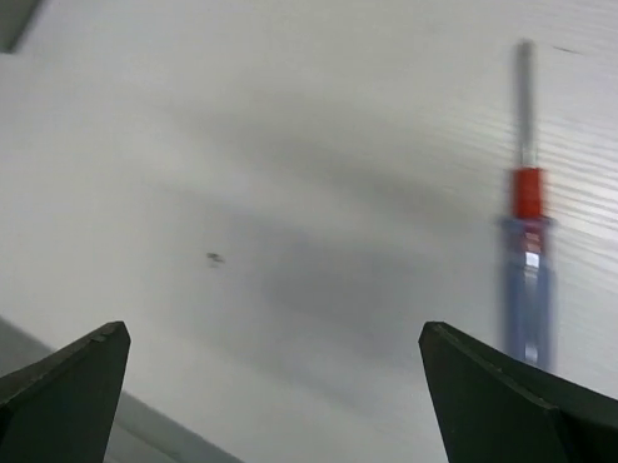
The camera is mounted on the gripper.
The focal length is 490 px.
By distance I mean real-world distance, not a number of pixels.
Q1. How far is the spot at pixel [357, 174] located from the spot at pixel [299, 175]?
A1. 3.2 centimeters

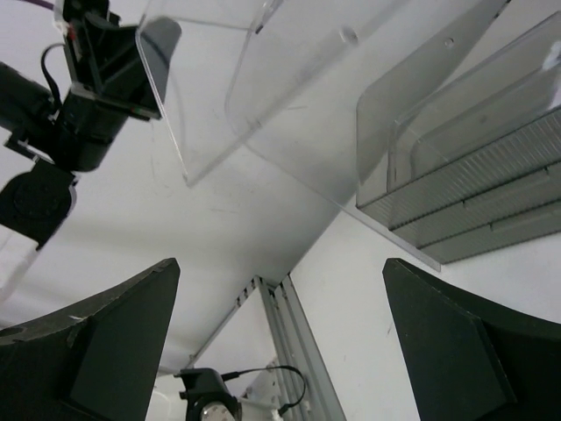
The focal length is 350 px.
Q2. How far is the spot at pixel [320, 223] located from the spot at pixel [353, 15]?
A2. 42.1 centimeters

